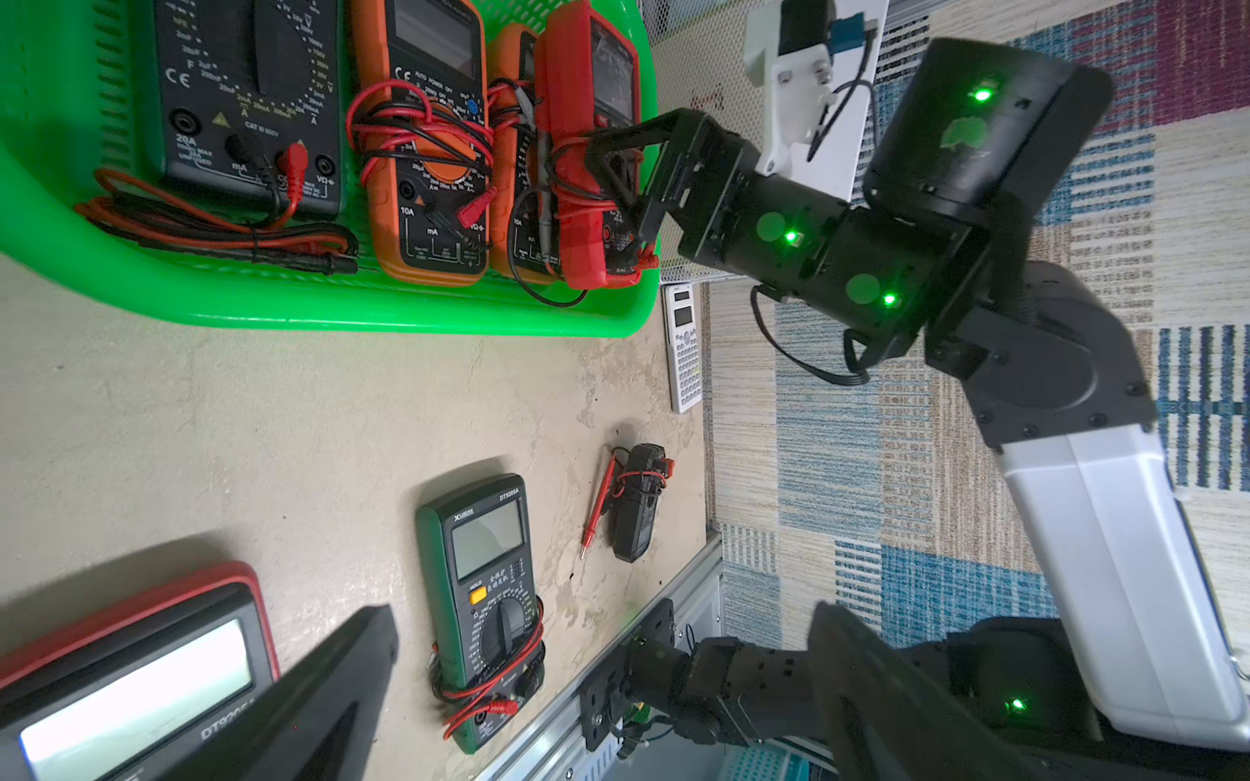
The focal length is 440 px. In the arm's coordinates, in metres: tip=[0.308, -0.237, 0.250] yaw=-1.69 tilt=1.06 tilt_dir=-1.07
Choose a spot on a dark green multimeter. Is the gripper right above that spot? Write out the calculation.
Dark green multimeter: pixel (471, 527)
Going straight down, the gripper lands at: (238, 503)
Offset right in the picture ≈ 0.125 m
Offset up in the picture ≈ -0.033 m
Picture right, in the arm's axes = (cos(yaw), sin(yaw)) = (cos(-1.69), sin(-1.69)) = (-0.119, -0.993)
Picture up, in the arm's axes = (-sin(yaw), cos(yaw)) = (0.993, -0.119)
Move = offset right * picture right + offset up * picture up = 0.125 * (-0.119, -0.993) + (-0.033) * (0.993, -0.119) = (-0.048, -0.120) m
Goal = tip + move = (0.308, -0.237) + (-0.048, -0.120) = (0.260, -0.357) m
Length of the move = sqrt((-0.048)^2 + (-0.120)^2) = 0.129 m
Lined up (within 0.02 m)? 0.129 >= 0.02, so no
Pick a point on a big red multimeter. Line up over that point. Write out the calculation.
Big red multimeter: pixel (132, 685)
Going straight down, the gripper lands at: (238, 503)
Offset right in the picture ≈ -0.038 m
Offset up in the picture ≈ -0.057 m
Picture right, in the arm's axes = (cos(yaw), sin(yaw)) = (cos(-1.69), sin(-1.69)) = (-0.119, -0.993)
Picture up, in the arm's axes = (-sin(yaw), cos(yaw)) = (0.993, -0.119)
Move = offset right * picture right + offset up * picture up = -0.038 * (-0.119, -0.993) + (-0.057) * (0.993, -0.119) = (-0.052, 0.045) m
Goal = tip + move = (0.308, -0.237) + (-0.052, 0.045) = (0.256, -0.192) m
Length of the move = sqrt((-0.052)^2 + 0.045^2) = 0.069 m
Lined up before moving (within 0.02 m)? 0.069 >= 0.02, so no
